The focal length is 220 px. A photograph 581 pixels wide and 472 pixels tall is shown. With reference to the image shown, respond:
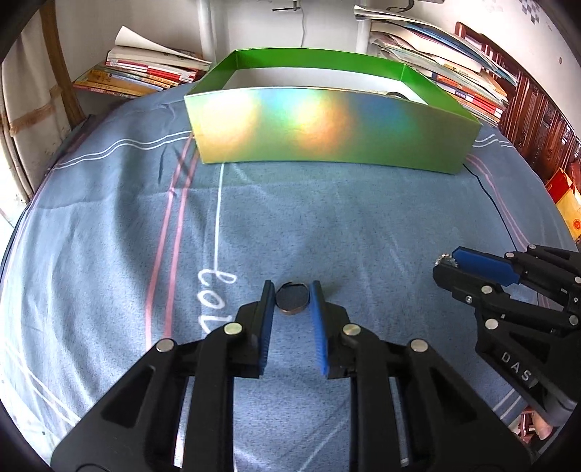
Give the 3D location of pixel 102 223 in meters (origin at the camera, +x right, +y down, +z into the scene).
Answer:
(-0.175, -0.006, 0.155)

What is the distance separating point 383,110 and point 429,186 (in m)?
0.09

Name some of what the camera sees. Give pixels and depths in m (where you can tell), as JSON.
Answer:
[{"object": "studded ring", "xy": [445, 259]}, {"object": "plain dark metal ring", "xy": [292, 311]}, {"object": "blue striped cloth", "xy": [326, 225], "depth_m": 0.158}]

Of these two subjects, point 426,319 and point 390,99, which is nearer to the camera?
point 426,319

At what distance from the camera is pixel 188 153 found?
0.21 meters

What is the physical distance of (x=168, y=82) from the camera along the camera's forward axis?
31.6 centimetres

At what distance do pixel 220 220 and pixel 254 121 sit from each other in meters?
0.08

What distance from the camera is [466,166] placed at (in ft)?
0.69

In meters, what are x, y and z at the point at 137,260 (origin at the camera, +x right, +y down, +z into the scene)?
(-0.113, 0.022, 0.137)

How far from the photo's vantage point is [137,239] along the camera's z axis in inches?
5.79

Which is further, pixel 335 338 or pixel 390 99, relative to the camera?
pixel 390 99

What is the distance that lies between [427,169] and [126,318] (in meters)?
0.29

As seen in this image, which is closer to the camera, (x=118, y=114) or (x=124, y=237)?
(x=124, y=237)

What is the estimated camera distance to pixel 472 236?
0.15 m

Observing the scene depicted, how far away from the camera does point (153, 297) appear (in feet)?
0.40

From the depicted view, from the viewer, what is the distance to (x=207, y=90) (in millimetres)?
175

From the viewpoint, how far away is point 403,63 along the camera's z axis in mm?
251

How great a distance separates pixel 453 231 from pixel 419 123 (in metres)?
0.10
